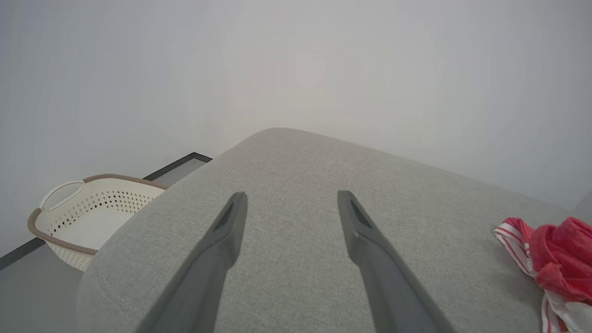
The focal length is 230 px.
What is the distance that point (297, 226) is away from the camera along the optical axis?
11.00 inches

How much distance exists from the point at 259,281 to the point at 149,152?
0.776m

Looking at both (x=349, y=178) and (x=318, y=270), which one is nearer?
(x=318, y=270)

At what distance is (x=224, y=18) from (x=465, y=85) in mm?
728

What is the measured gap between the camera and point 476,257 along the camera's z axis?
0.867 ft

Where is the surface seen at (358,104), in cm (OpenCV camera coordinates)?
(19.8, -17.2, 70.6)

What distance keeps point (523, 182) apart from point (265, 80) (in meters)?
0.869

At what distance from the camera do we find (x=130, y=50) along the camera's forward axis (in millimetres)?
638

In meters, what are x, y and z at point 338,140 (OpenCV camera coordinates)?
(0.096, -0.042, 0.500)

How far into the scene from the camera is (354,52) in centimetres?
64.0

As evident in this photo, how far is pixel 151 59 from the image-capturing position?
713mm

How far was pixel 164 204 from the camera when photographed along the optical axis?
0.287m

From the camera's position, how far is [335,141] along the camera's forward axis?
0.491m

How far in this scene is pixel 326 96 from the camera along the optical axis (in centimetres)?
72.6

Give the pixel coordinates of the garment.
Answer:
(557, 264)

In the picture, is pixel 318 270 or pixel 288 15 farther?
pixel 288 15

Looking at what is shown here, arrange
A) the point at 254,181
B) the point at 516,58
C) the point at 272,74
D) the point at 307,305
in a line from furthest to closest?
the point at 272,74 → the point at 516,58 → the point at 254,181 → the point at 307,305

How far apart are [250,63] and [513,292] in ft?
2.613
